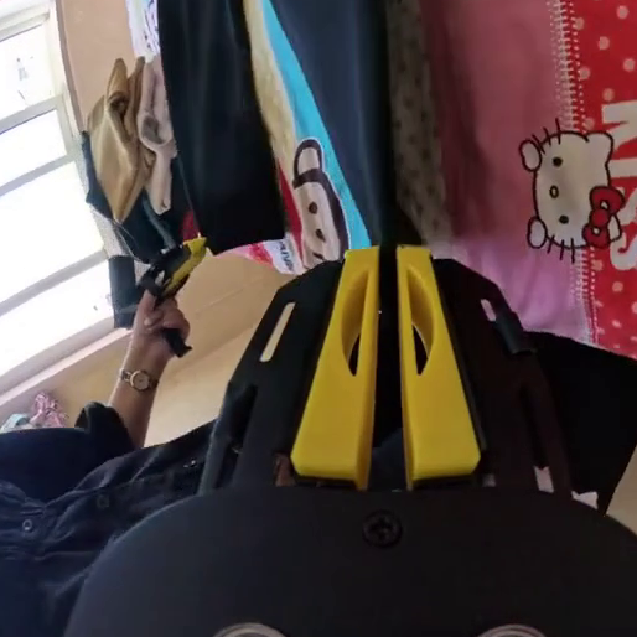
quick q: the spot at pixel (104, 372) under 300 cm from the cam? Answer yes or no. Yes
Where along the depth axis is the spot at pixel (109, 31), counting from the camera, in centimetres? Around 94.7 cm
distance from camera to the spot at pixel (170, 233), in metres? Around 0.777 m
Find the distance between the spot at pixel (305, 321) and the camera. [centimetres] Around 9.3 cm
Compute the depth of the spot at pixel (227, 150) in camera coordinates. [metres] Around 0.406 m
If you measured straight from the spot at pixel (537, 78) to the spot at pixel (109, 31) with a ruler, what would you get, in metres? Around 1.593 m
